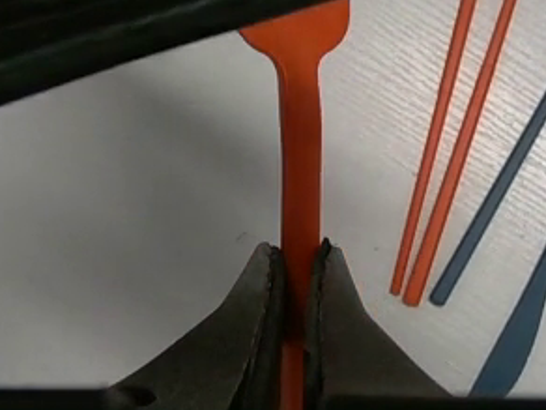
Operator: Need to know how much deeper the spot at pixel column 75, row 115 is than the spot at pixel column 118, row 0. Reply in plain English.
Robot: 27.7 cm farther.
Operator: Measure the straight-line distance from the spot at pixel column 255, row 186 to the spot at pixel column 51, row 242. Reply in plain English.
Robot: Just about 9.7 cm.
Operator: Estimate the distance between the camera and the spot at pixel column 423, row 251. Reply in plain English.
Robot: The depth is 29.6 cm.
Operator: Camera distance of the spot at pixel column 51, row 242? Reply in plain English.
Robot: I'd say 33.8 cm.
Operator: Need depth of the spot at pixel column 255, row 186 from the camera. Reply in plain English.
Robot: Somewhere near 31.7 cm.
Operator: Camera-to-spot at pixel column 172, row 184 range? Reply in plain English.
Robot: It's about 32.6 cm away.
